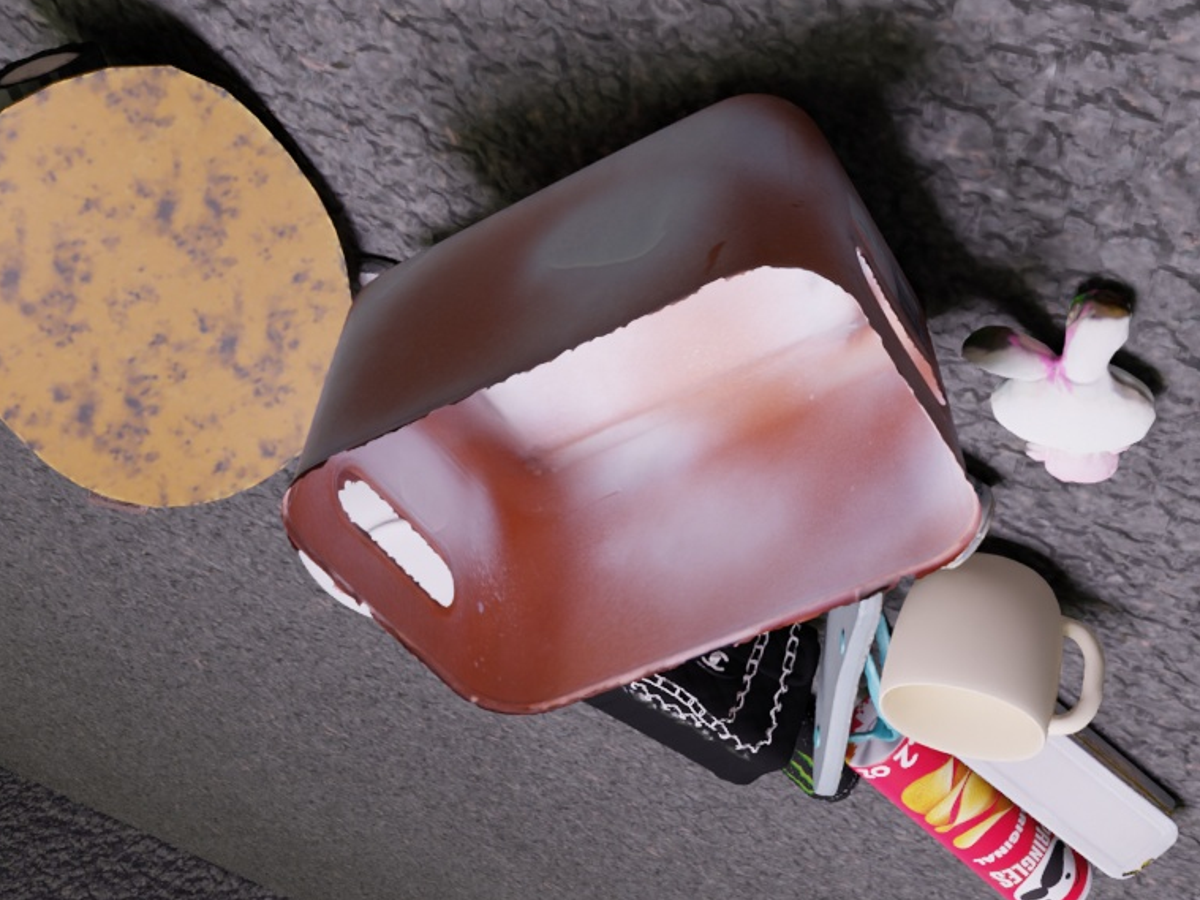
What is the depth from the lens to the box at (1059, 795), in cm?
96.9
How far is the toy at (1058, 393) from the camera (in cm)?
68.0
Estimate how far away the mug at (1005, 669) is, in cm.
82.9
